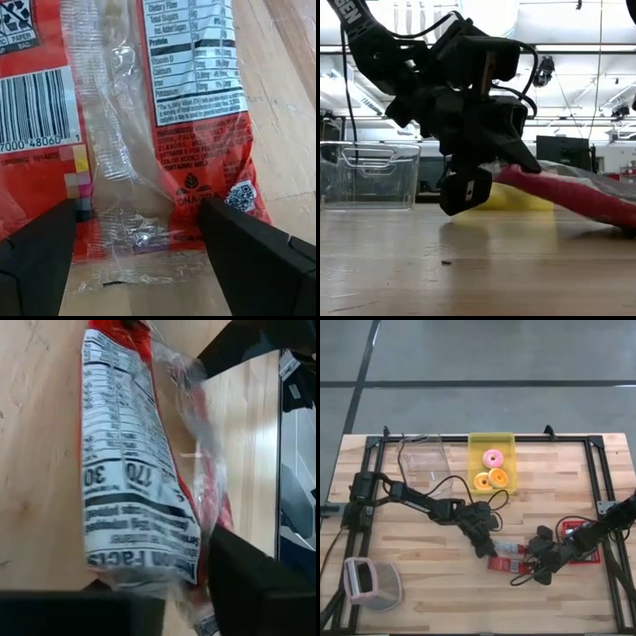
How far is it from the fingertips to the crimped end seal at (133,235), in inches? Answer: 0.8 inches.
